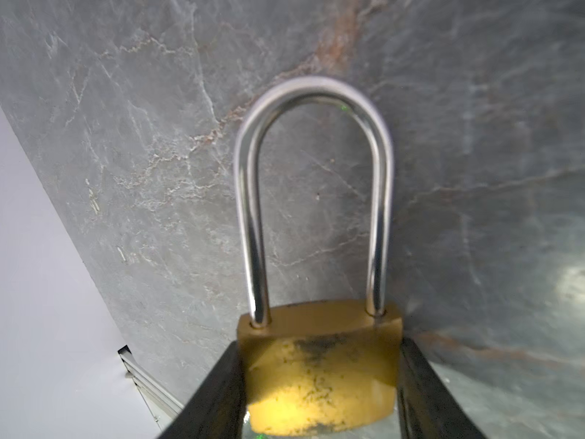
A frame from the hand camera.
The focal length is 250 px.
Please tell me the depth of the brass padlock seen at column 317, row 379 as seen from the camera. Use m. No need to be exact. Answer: 0.08 metres
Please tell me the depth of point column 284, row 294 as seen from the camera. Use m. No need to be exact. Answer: 0.13 metres
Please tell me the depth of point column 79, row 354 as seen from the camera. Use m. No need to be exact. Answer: 0.43 metres
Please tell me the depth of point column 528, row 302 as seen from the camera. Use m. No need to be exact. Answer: 0.06 metres
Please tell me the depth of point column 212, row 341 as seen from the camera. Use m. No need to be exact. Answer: 0.21 metres
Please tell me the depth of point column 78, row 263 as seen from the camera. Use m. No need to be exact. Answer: 0.40 metres
